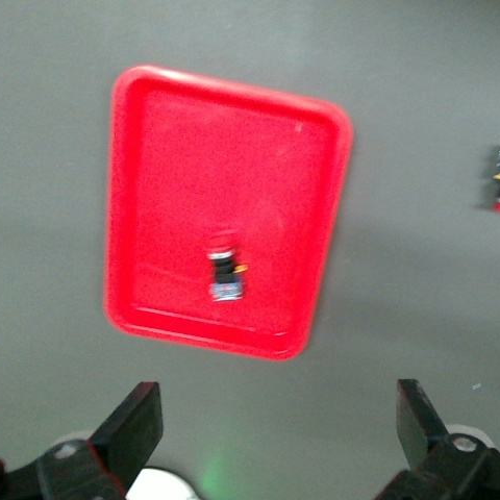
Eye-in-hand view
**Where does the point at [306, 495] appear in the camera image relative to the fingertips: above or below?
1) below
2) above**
1

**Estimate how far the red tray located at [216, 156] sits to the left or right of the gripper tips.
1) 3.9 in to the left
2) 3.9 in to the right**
1

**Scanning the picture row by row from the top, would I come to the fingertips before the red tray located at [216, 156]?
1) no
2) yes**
1

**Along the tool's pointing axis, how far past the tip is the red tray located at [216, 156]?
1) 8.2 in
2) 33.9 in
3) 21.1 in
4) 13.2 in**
4

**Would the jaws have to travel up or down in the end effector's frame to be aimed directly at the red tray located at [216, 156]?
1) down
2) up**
2

